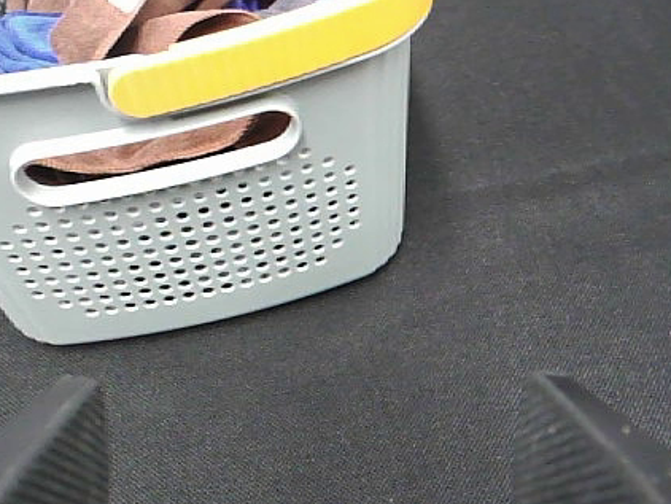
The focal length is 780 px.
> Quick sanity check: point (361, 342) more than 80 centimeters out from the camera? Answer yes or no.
No
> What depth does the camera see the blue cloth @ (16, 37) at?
48.5 centimeters
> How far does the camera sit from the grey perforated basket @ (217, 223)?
37.7 centimeters
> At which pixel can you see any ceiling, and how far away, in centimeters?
I'd need a view that shows the ceiling, and this one doesn't.
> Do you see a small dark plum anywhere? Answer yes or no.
No
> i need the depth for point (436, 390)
40.6 centimeters
